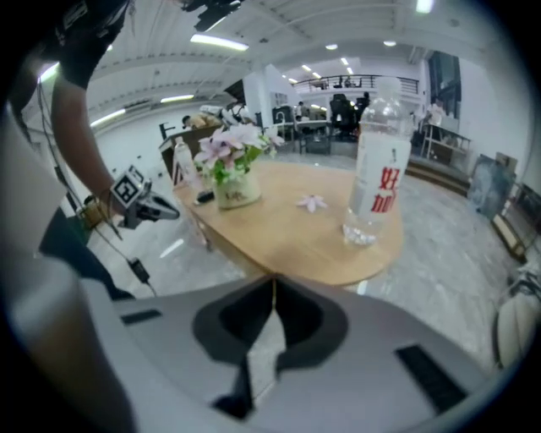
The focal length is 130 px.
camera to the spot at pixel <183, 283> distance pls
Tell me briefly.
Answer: Estimated at 609 mm.
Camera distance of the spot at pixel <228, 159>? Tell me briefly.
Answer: Roughly 249 mm.
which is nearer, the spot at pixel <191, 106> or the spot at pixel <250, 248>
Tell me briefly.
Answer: Going with the spot at pixel <250, 248>.
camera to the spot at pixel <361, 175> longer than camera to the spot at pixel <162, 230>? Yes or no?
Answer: no
